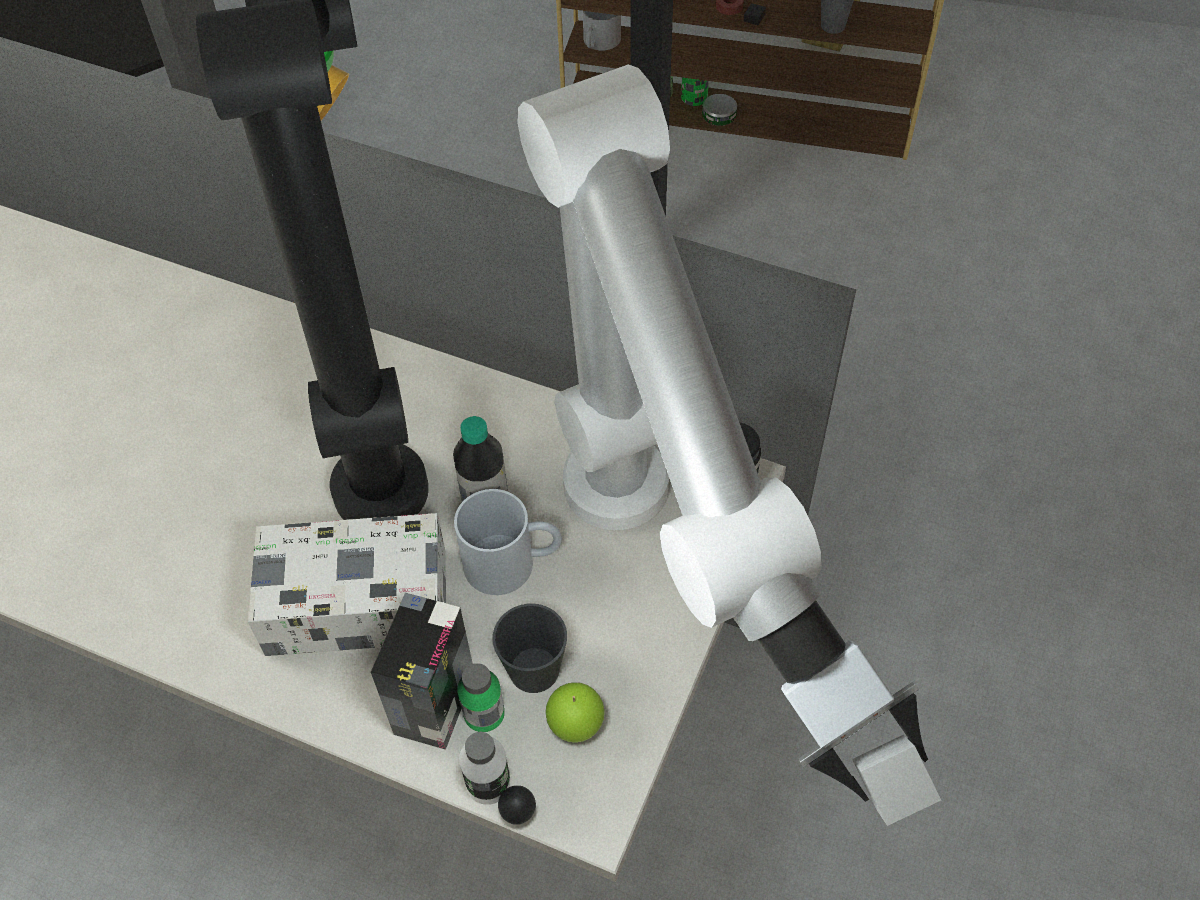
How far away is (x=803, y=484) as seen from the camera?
2000 mm

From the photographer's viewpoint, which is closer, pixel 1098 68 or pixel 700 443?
pixel 700 443

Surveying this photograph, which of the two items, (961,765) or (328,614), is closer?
(328,614)

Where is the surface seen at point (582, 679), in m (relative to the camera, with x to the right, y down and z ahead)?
(-0.020, 0.259, 1.479)

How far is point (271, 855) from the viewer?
221.4 centimetres

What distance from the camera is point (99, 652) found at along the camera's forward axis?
1.508 m

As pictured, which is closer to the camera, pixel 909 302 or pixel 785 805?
pixel 785 805

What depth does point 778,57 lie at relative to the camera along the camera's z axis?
313.3 cm

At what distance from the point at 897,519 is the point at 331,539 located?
1.403 metres

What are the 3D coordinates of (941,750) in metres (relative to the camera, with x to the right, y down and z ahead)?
(0.599, 0.527, 2.301)

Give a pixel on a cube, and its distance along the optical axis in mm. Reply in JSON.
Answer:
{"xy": [896, 779], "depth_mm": 1126}

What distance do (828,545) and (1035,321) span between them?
0.756 metres

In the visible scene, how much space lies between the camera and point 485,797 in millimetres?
1380

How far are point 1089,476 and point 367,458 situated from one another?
167.6cm

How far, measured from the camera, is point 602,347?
1366 millimetres

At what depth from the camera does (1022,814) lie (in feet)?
7.327

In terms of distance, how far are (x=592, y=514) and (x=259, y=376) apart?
1.653ft

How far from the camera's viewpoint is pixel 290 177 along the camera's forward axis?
1198 millimetres
